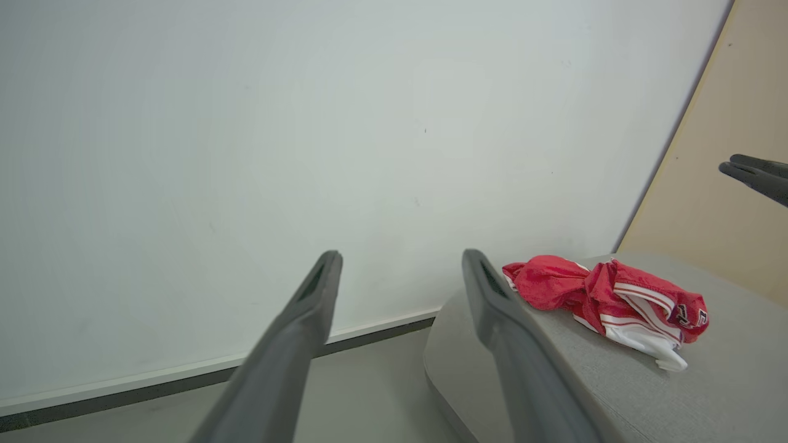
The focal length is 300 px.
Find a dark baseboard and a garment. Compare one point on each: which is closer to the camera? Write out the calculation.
Dark baseboard: at (140, 395), depth ≈ 57.1 cm
Garment: at (628, 303), depth ≈ 46.3 cm
Comparison: 46.3 < 57.1
Closer to the camera: garment
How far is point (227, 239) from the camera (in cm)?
54.2
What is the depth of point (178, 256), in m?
0.51
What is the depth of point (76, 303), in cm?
45.2
